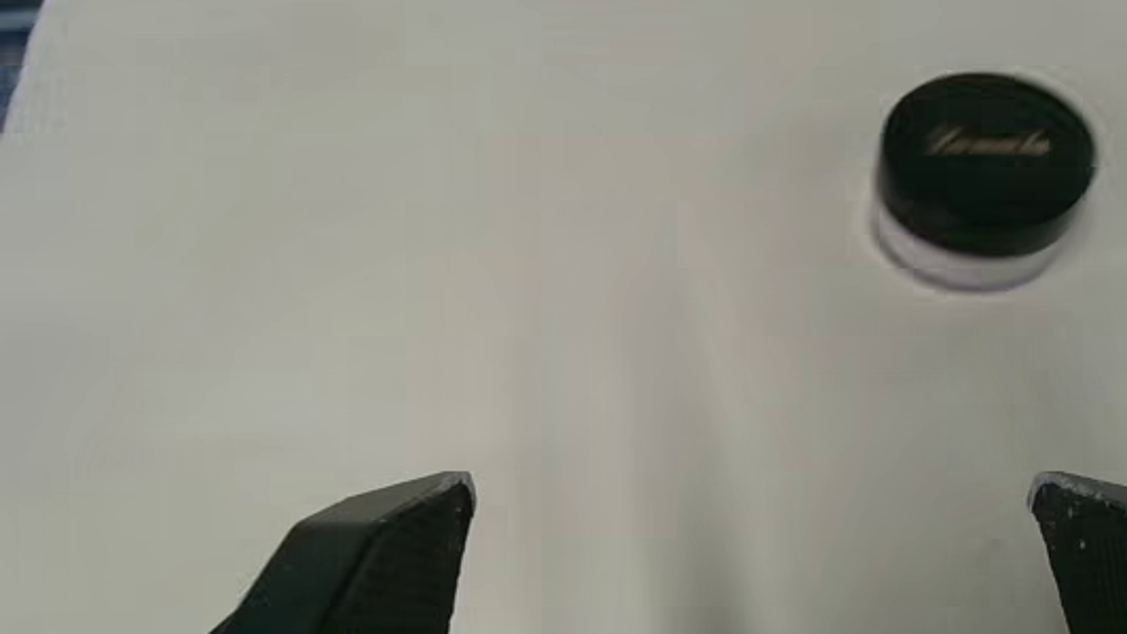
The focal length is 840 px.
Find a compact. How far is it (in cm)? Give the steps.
Position in the image: (984, 174)
Endpoints: (925, 278), (1024, 81)
Apparent size = √((1024 - 925)² + (278 - 81)²) = 220 px
Real size ≈ 5.5 cm
Distance = focal length · real size / apparent size = 840 · 5.5 / 220 = 21.0 cm
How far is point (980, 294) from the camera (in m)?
0.208
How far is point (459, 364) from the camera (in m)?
0.214
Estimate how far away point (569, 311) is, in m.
0.219
